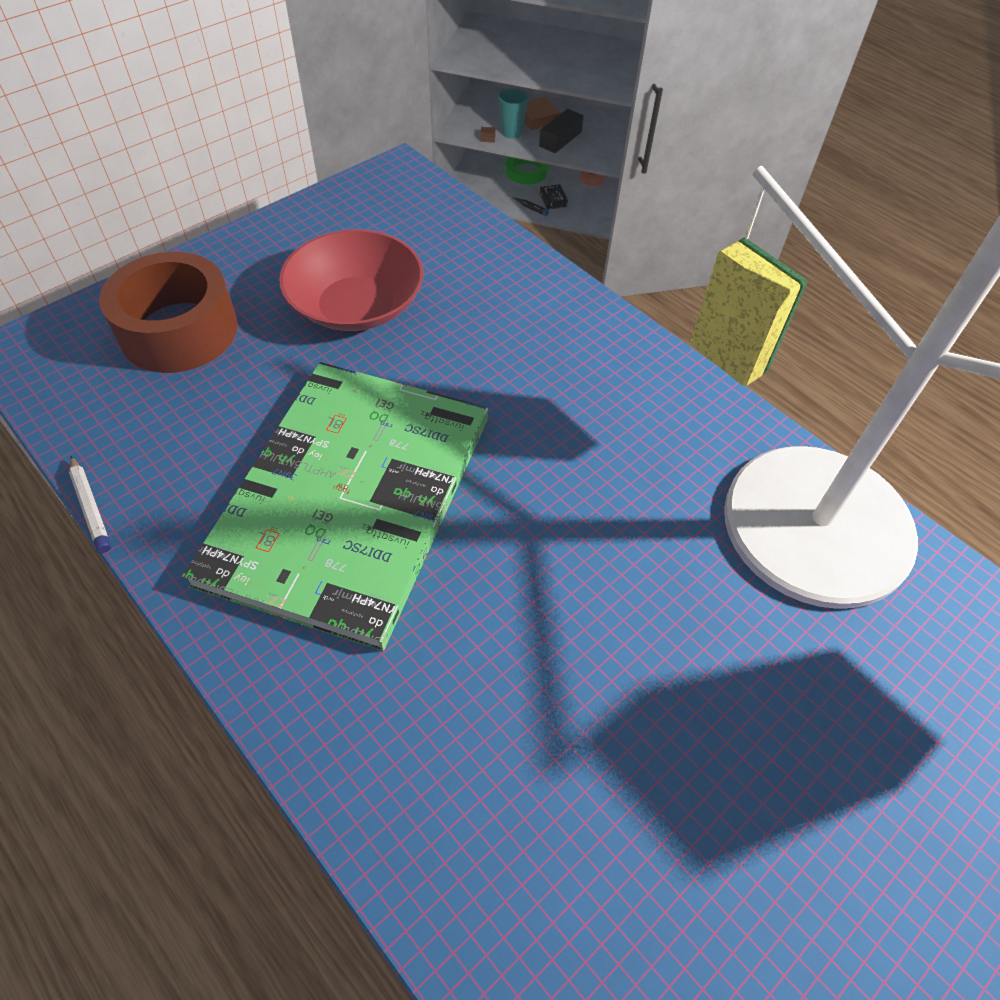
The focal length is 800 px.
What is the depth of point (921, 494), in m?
1.531
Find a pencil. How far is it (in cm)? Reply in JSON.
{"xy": [89, 507], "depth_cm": 61.3}
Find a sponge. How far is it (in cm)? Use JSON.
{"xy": [746, 310], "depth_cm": 53.9}
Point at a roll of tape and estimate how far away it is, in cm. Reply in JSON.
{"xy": [163, 290], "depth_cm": 74.1}
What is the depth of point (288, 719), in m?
0.533
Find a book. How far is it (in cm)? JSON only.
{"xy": [342, 505], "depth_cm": 61.2}
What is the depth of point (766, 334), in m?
0.537
